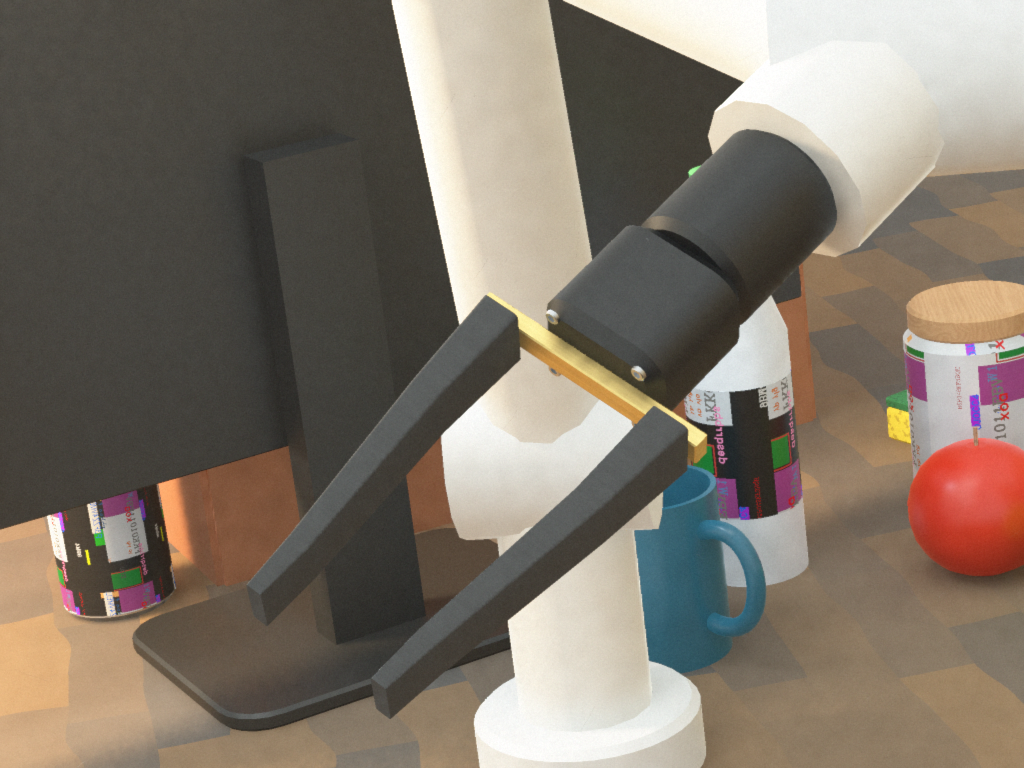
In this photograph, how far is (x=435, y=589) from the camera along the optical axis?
4.956 ft

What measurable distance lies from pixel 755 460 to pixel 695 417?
4.0cm

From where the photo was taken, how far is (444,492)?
64.06 inches

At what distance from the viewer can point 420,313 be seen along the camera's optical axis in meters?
1.463

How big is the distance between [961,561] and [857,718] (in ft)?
0.515

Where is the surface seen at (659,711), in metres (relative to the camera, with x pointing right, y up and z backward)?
(0.070, -0.155, -1.269)

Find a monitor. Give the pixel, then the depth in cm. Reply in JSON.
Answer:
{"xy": [265, 287], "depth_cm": 141.0}

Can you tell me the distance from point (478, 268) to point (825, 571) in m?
0.418

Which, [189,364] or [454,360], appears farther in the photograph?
[189,364]

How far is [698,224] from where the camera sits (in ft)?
2.751

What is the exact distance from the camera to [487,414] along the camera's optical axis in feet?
3.981

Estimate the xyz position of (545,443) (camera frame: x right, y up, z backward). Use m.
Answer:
(0.015, -0.027, -1.207)

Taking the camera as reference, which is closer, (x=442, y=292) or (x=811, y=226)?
(x=811, y=226)

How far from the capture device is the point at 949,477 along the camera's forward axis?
1.433m

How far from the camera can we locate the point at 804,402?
67.84 inches

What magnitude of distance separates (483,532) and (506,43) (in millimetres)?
255

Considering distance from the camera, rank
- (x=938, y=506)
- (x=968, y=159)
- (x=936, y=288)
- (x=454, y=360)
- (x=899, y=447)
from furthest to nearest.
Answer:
(x=899, y=447), (x=936, y=288), (x=938, y=506), (x=968, y=159), (x=454, y=360)

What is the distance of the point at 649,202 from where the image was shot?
1.520 metres
